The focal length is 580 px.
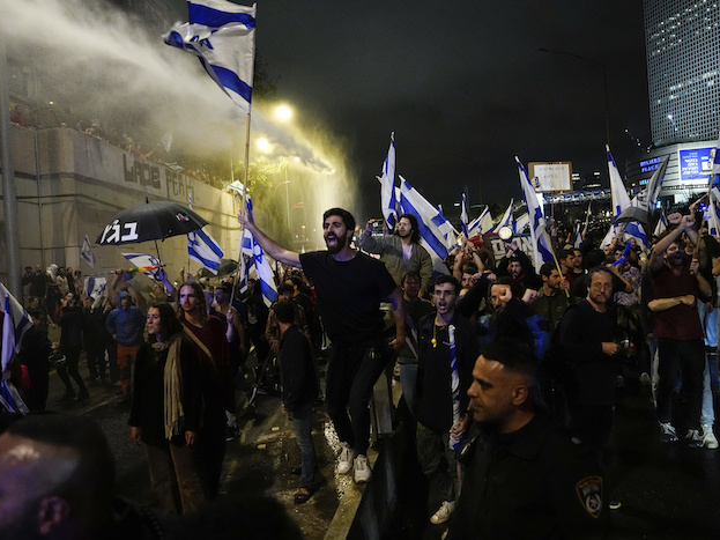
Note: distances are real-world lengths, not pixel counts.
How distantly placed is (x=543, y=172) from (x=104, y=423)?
2025 inches

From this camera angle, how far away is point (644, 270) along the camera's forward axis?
634cm

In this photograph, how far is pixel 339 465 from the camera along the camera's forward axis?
489 centimetres

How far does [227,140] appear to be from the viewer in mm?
31495

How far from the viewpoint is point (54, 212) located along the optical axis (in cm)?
1594

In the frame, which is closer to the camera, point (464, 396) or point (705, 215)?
point (464, 396)

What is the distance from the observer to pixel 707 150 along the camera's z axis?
199ft

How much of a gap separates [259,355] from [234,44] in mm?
5179

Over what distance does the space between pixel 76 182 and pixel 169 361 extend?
46.5 feet

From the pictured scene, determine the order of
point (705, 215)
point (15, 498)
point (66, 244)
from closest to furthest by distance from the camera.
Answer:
1. point (15, 498)
2. point (705, 215)
3. point (66, 244)

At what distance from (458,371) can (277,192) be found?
43.7 metres

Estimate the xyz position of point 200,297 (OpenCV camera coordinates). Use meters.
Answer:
(-1.32, 0.23, 4.81)

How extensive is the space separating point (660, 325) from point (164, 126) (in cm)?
2523

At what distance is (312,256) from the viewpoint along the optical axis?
4.64 m

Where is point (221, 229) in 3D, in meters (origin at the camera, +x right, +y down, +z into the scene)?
(-6.81, -1.99, 28.64)

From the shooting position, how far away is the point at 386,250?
7024 mm

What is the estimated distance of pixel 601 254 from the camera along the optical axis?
8682 millimetres

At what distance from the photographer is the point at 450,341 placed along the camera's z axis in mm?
4436

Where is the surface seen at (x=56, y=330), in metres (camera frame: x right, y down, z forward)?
(-7.74, 1.53, 14.83)

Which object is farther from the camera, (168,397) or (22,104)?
(22,104)

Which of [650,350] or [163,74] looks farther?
[163,74]

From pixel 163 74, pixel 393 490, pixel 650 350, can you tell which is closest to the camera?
pixel 393 490

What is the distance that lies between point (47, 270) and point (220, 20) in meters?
11.8
